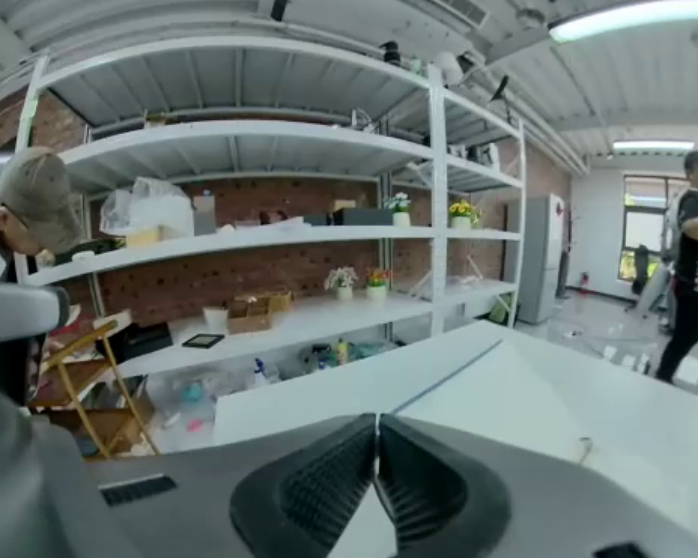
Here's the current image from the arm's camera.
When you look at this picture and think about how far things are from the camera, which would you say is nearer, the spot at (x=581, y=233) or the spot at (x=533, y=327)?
The spot at (x=533, y=327)
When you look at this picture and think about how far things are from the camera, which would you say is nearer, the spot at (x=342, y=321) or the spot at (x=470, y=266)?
The spot at (x=342, y=321)
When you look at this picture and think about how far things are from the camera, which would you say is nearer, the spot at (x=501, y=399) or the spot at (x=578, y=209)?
The spot at (x=501, y=399)
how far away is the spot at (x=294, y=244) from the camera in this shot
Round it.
1.5 m
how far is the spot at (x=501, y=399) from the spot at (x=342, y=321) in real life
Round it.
0.8 m
